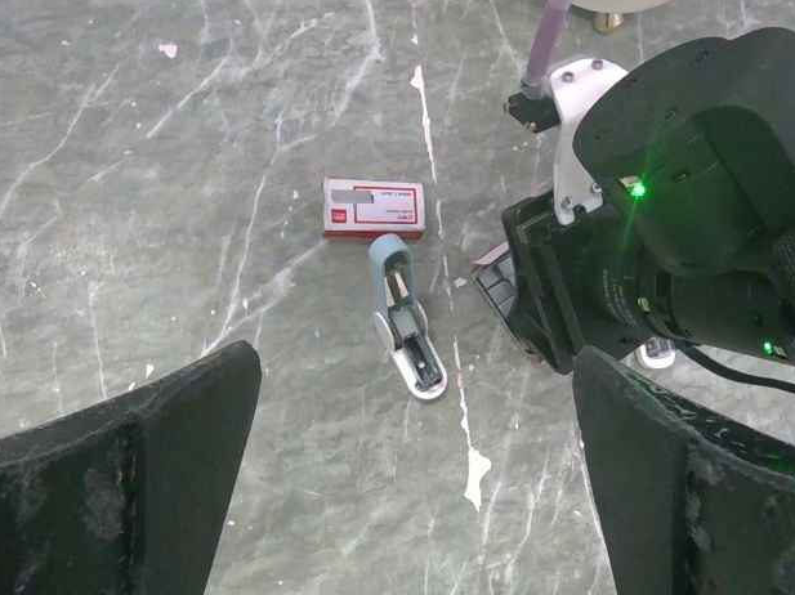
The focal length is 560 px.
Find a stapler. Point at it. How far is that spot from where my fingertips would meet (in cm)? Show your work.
Where the fingertips would meet: at (413, 354), depth ~ 14.9 cm
Stapler: at (406, 325), depth ~ 35.9 cm
Forward = object depth - fingertip depth = 35.9 - 14.9 = 21.0 cm
Right of the fingertips ~ -1.3 cm
Down from the fingertips ~ 0.6 cm
Total distance = sqrt(forward**2 + right**2 + down**2) = sqrt(21.0**2 + (-1.3)**2 + 0.6**2) = 21.0 cm
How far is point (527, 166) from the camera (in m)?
0.436
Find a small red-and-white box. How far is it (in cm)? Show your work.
Location: (373, 209)
Edge pixels: (323, 207), (425, 210)
Size in pixels = sqrt((425 - 323)**2 + (210 - 207)**2) = 102 px
True size ~ 6.9 cm
Depth = focal length * true size / size in pixels = 560 * 6.9 / 102 = 37.9 cm
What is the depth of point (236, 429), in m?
0.132
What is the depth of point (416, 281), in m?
0.388
